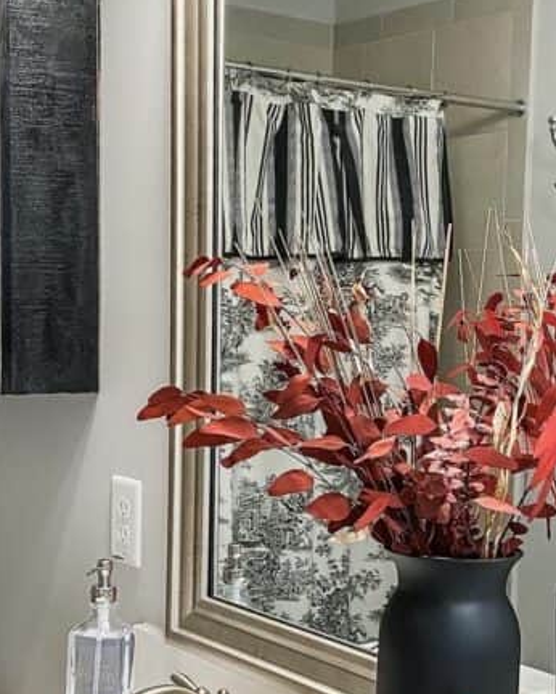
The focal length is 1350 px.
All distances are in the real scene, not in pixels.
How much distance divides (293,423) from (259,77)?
16.2 inches

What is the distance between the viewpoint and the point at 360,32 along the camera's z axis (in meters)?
1.45

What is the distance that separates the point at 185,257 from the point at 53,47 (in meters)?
0.39

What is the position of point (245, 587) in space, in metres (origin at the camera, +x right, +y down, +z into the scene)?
(-0.04, 0.29, 1.63)

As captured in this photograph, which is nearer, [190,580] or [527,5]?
[527,5]

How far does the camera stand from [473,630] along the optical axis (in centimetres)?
102

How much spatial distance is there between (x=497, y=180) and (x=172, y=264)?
0.58 meters

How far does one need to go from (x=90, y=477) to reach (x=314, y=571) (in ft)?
1.71

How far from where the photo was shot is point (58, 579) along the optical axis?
201cm

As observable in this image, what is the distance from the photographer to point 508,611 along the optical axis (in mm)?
1043

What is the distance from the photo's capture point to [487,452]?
3.15ft

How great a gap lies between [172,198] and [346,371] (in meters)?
0.58

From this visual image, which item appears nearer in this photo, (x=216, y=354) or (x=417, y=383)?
(x=417, y=383)

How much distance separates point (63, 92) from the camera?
6.18ft

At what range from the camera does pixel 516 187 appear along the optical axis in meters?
1.24

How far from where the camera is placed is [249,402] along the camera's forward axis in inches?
64.3

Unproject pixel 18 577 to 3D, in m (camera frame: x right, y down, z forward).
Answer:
(-0.41, 0.36, 2.13)

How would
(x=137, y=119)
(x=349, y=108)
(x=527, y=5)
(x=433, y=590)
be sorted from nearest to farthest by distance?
1. (x=433, y=590)
2. (x=527, y=5)
3. (x=349, y=108)
4. (x=137, y=119)

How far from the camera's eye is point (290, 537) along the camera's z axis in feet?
5.14

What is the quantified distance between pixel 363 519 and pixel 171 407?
0.63 feet

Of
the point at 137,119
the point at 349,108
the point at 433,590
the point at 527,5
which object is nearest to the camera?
the point at 433,590

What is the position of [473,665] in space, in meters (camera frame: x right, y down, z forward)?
(0.15, 0.25, 1.02)

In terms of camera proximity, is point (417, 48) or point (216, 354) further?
point (216, 354)
